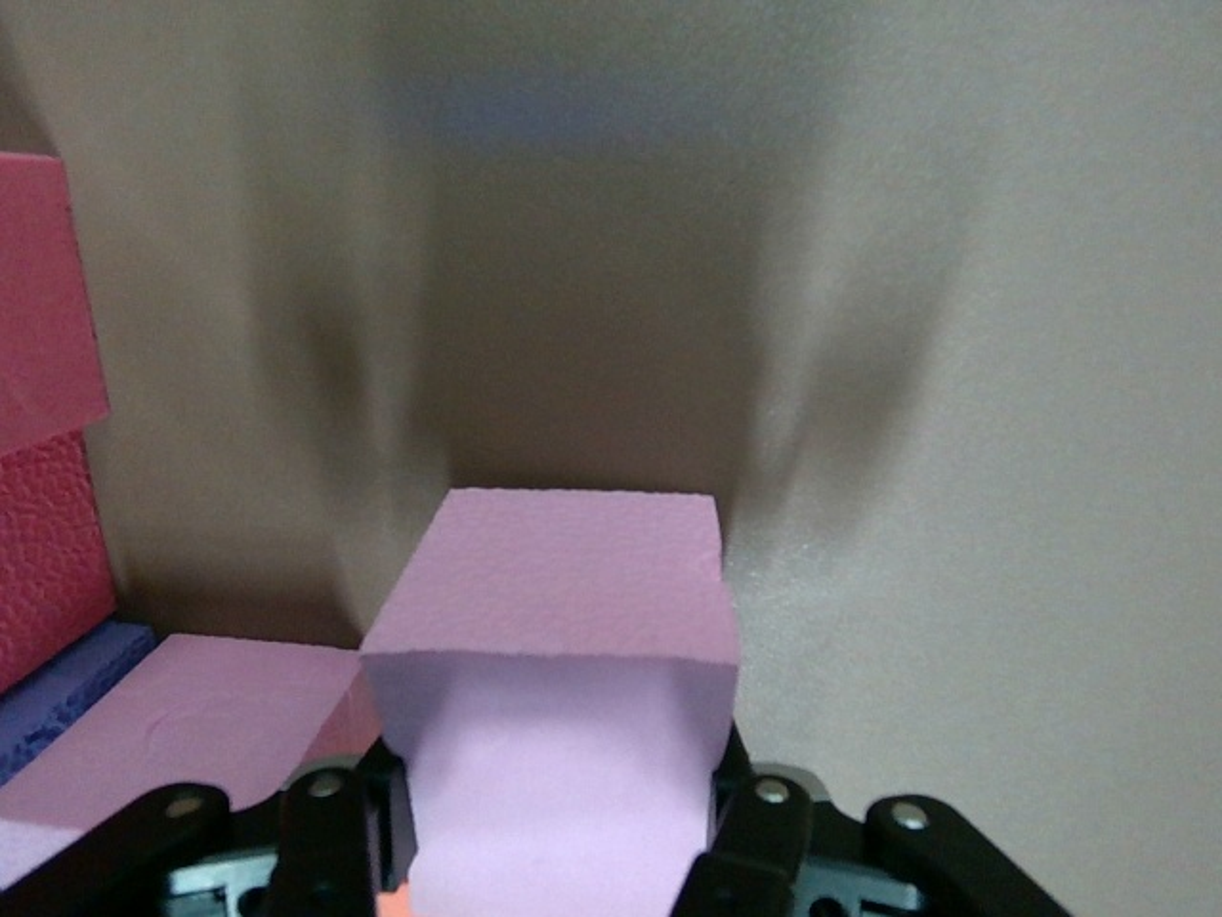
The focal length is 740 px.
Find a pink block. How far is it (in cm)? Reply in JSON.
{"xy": [52, 392], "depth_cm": 16.5}
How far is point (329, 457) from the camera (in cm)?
17.8
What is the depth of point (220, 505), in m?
0.188
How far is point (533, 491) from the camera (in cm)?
15.7
